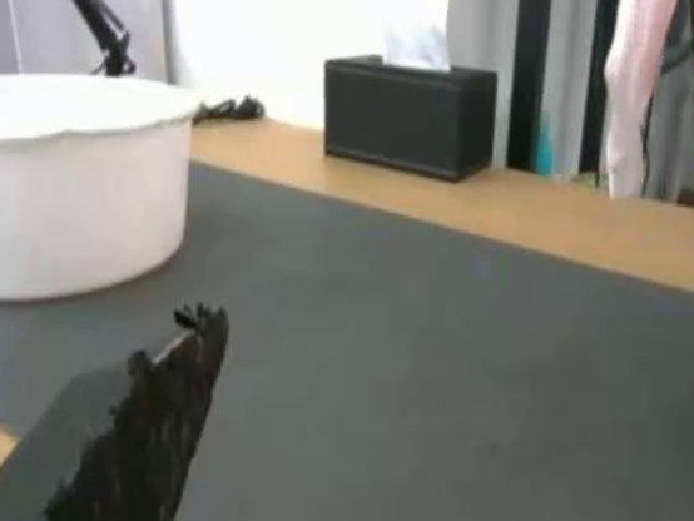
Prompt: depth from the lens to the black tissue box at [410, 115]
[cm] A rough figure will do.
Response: It's roughly 76 cm from the lens.

